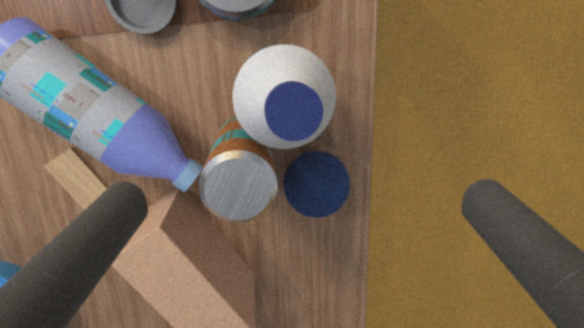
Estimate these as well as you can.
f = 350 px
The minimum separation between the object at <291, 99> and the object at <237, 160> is 7 millimeters.
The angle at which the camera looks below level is 71 degrees.
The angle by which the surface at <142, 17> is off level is 0 degrees.
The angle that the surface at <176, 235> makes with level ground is 90 degrees.
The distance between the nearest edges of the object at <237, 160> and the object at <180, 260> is 55 millimeters.
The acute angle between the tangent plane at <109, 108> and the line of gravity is 53 degrees.
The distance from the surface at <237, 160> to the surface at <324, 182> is 110 millimeters.
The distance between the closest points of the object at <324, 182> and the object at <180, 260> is 88 millimeters.
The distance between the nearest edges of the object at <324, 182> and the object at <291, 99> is 36 millimeters.
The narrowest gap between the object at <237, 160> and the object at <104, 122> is 14 millimeters.
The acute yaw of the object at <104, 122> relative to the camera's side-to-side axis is 40 degrees.
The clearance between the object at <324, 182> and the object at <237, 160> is 21 millimeters.
